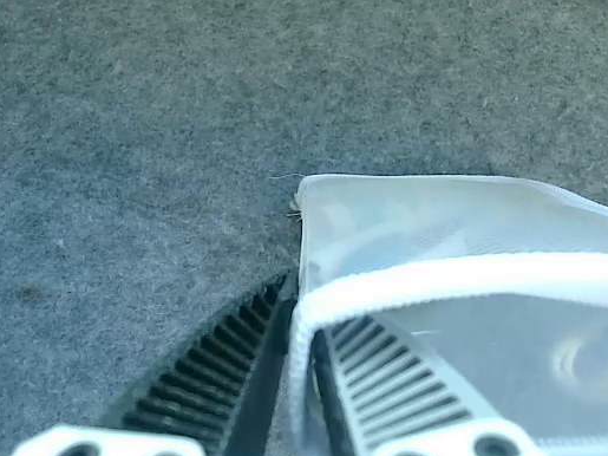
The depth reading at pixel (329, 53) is 297 mm.
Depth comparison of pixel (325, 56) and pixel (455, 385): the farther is pixel (325, 56).
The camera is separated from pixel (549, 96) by 294 mm.
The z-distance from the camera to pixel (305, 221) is 265 mm.
